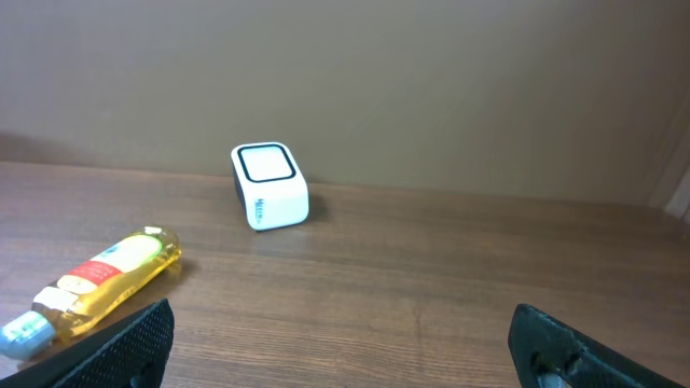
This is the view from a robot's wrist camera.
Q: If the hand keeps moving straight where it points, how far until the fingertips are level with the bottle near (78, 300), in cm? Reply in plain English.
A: The axial distance from the jaws to the bottle near (78, 300) is 16 centimetres.
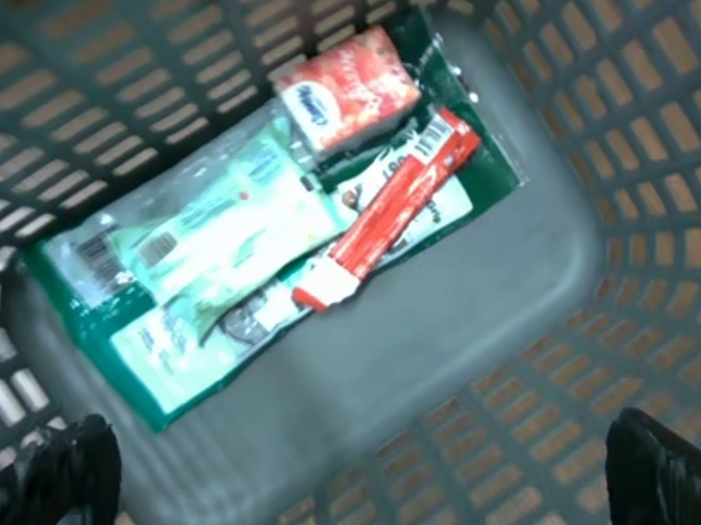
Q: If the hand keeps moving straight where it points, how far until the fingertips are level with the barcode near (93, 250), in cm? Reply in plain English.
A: The axial distance from the jaws to the barcode near (93, 250) is 23 centimetres.
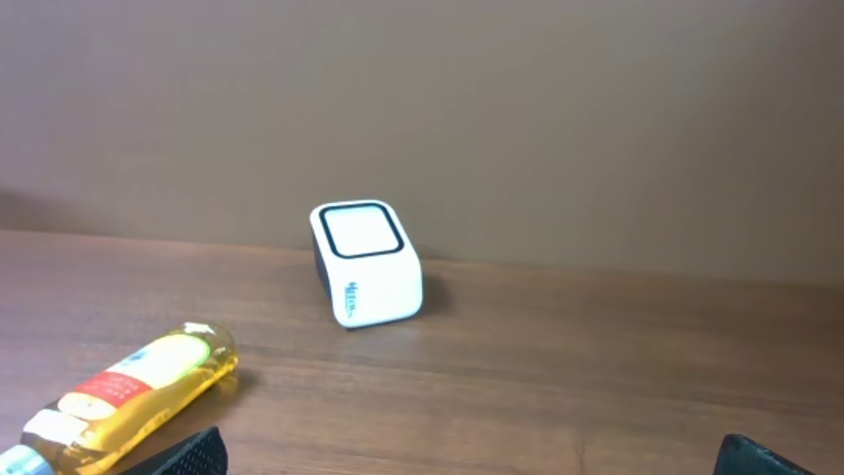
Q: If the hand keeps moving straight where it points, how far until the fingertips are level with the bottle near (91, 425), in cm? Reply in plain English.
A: The axial distance from the jaws to the bottle near (91, 425) is 16 centimetres.
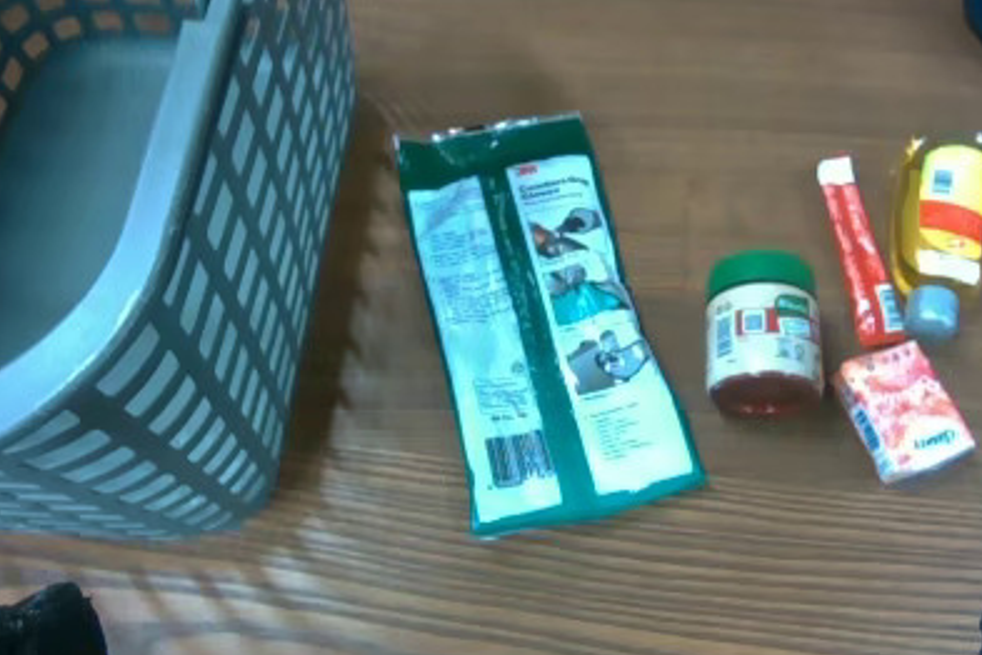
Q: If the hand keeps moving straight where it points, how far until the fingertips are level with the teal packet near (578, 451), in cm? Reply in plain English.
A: The axial distance from the jaws to the teal packet near (578, 451) is 33 centimetres.
